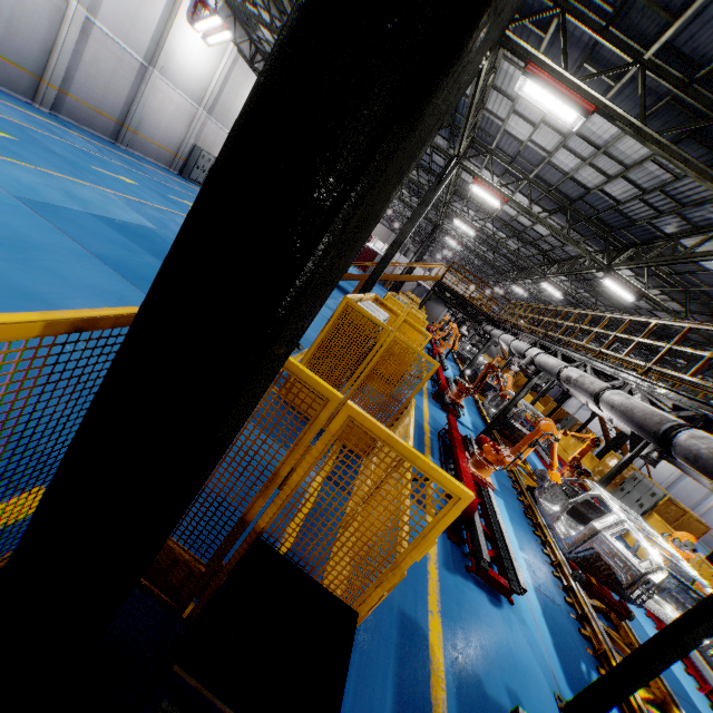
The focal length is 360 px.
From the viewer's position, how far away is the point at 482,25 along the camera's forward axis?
925mm

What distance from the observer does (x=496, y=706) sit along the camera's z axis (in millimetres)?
3836

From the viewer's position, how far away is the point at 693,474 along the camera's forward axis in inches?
370

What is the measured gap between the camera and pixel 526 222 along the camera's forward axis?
19219 millimetres

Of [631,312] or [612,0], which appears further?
[631,312]

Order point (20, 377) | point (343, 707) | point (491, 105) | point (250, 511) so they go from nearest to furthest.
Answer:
point (250, 511) → point (343, 707) → point (20, 377) → point (491, 105)

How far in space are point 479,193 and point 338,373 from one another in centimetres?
1251

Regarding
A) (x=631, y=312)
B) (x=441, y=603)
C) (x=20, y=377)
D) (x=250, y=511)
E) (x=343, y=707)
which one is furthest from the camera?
(x=631, y=312)

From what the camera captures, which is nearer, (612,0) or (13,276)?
(13,276)

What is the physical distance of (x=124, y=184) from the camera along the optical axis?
41.8 ft

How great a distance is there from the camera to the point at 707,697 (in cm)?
697

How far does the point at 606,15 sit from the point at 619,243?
31.3 ft

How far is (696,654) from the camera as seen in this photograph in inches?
292

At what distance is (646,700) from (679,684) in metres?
1.96

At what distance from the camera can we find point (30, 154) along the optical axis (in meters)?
9.45

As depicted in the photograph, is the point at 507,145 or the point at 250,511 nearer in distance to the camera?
the point at 250,511

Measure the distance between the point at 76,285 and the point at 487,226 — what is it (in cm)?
2478

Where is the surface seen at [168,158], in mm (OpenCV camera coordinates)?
(-11494, -12108, 21828)

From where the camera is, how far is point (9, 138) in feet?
31.0

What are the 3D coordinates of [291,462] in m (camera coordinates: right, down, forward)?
(-0.43, 0.70, 2.33)

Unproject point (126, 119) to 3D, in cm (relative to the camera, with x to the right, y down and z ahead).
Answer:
(-1166, -1199, 1806)

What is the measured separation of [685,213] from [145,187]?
18.6 metres

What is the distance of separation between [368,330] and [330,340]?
71 centimetres
